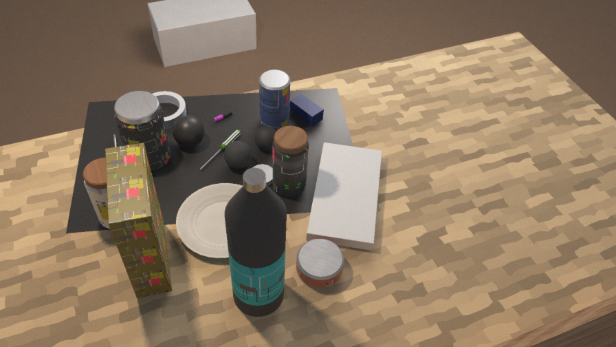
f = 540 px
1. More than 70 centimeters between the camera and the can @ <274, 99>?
yes
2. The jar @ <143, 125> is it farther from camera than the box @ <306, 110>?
no
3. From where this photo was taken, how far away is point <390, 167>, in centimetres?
about 115.5 centimeters
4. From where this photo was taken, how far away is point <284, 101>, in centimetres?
about 115.4 centimeters
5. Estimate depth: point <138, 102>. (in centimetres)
about 103.2 centimeters
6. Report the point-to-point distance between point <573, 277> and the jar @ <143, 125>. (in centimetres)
about 84.5 centimeters
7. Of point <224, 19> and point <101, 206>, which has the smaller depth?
point <101, 206>
